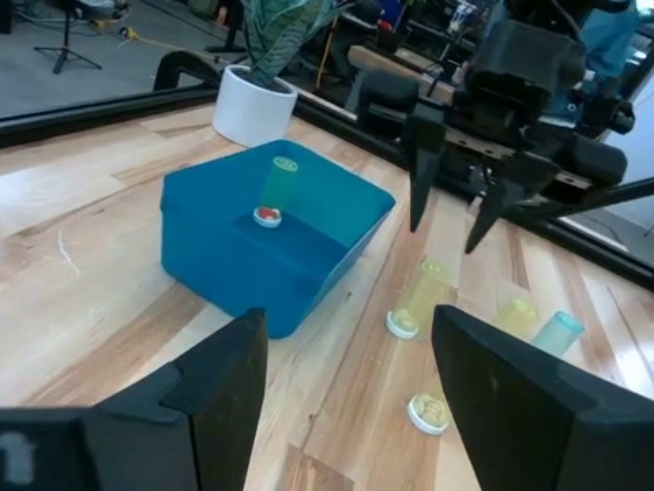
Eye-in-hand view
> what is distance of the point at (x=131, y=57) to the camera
3544 millimetres
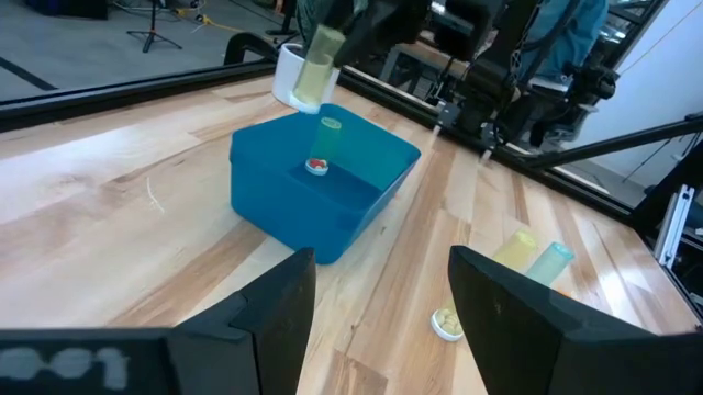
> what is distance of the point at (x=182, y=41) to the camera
3271 millimetres
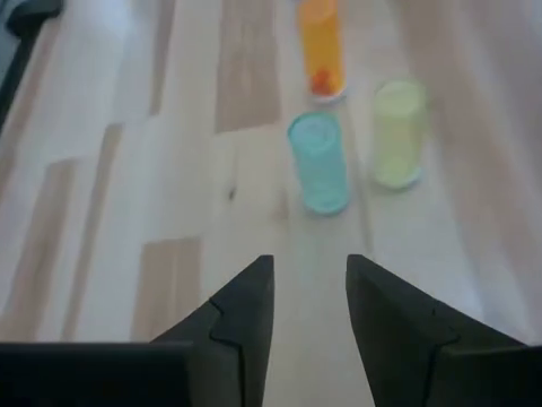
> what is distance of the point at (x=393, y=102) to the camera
155 millimetres
